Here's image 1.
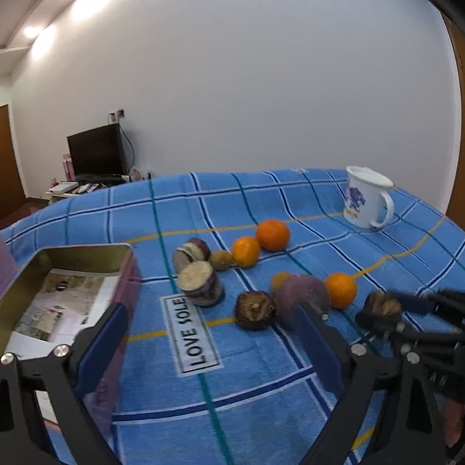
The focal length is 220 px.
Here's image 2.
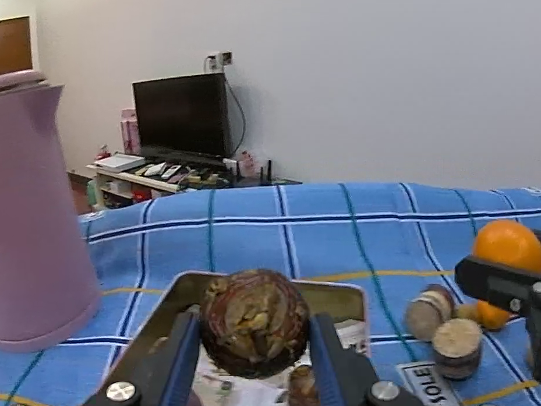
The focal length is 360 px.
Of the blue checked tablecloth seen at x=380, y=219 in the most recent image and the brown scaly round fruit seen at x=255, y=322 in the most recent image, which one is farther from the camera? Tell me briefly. The farther one is the blue checked tablecloth.
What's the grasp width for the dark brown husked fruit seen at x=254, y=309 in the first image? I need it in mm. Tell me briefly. Probably around 36 mm.
